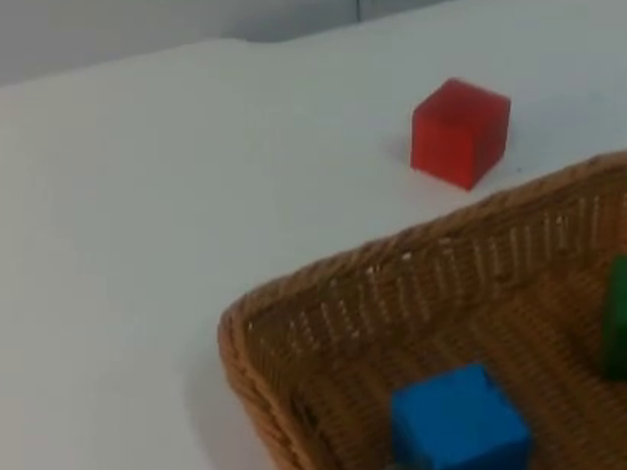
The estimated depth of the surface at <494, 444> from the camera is 42 cm.
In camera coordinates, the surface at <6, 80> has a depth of 76 cm.
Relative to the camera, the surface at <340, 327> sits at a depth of 52 cm.
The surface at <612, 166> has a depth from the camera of 55 cm.
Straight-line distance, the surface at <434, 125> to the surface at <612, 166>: 13 cm.
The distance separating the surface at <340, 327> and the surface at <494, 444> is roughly 13 cm.
